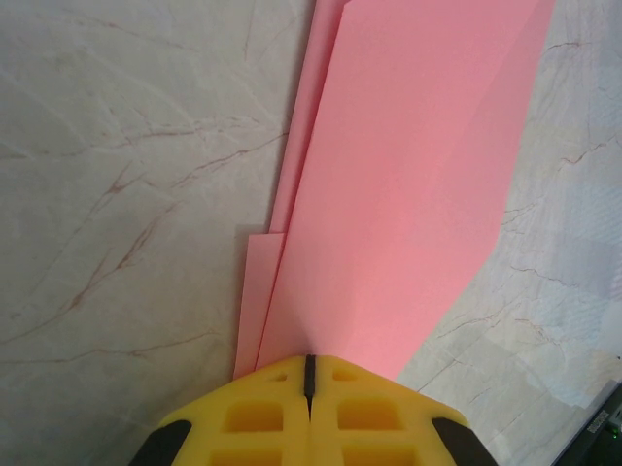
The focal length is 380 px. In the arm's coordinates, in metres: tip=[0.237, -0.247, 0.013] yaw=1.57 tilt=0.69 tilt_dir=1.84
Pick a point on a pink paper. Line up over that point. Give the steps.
Pink paper: at (413, 148)
Where the gripper would land: (303, 374)
Offset right in the picture ~ 0.034 m
Offset up in the picture ~ 0.053 m
Picture right, in the arm's axes = (cos(yaw), sin(yaw)) = (cos(1.57), sin(1.57)) = (0.001, 1.000)
Picture up, in the arm's axes = (-sin(yaw), cos(yaw)) = (-1.000, 0.001)
Move = offset right * picture right + offset up * picture up = 0.034 * (0.001, 1.000) + 0.053 * (-1.000, 0.001) = (-0.053, 0.034) m
Target = tip + move = (0.237, -0.247) + (-0.053, 0.034) = (0.184, -0.213) m
Distance to move = sqrt((-0.053)**2 + 0.034**2) = 0.063 m
Lined up to begin with (within 0.02 m)? 0.063 >= 0.02, so no
